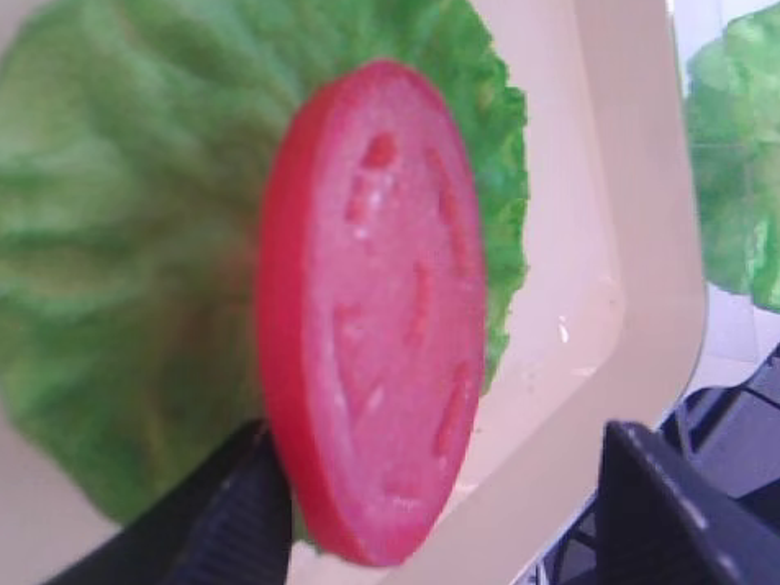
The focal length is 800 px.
Question: How should I move, left or right, to get my gripper in line with the pinkish-red tomato slice?
Answer: Left

Question: Homework: in the wrist camera image, how far above or below the gripper axis is the pinkish-red tomato slice? Round it.
Answer: 3 centimeters up

Question: Camera-to-pinkish-red tomato slice range? Round it.
Answer: 11 centimeters

